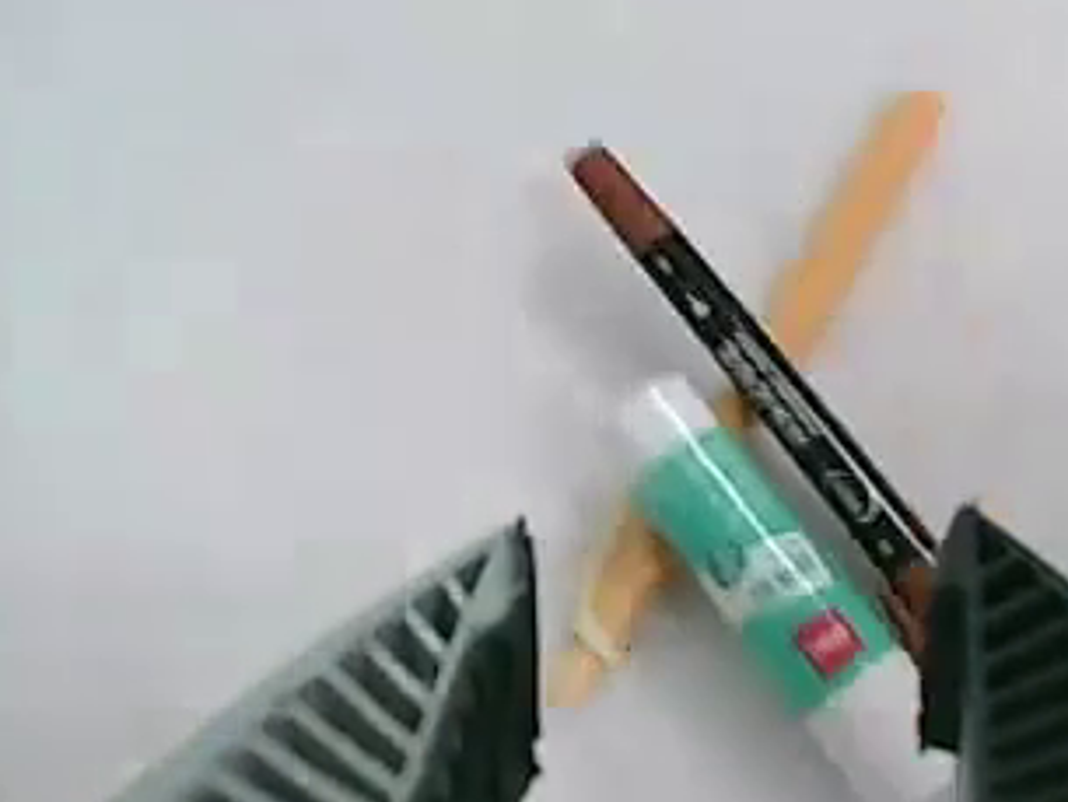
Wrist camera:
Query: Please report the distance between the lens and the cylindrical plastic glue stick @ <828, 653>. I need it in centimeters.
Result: 23.9 cm.
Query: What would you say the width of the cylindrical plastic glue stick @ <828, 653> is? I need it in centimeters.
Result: 1.7 cm.
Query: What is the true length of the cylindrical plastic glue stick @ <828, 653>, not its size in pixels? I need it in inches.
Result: 3.1 in.
